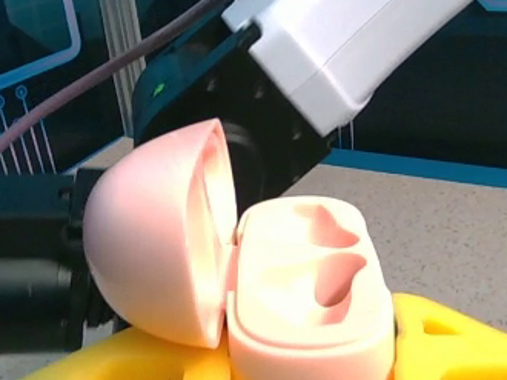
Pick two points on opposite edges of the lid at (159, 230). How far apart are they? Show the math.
True span ≈ 2.5 cm
Edges: (159, 137), (159, 337)
Span in pixels = 337 − 137 = 200 px
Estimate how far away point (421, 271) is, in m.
0.577
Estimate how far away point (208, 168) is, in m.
0.084
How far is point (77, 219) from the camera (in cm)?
22.4
